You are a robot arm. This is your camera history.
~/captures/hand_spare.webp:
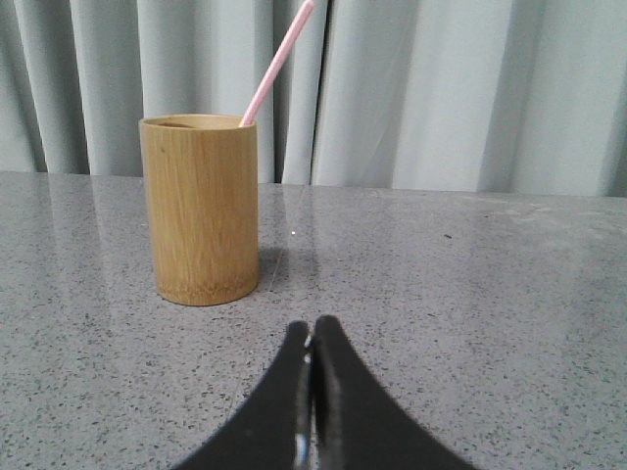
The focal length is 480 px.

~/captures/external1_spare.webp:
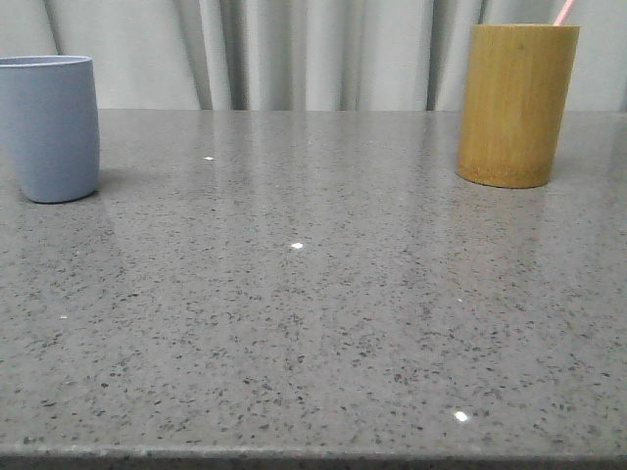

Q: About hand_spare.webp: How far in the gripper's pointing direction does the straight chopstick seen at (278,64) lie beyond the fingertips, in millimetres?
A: 270
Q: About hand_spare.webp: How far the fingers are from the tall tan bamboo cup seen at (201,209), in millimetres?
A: 225
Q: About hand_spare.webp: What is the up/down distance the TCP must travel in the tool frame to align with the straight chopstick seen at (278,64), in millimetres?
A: 56 up
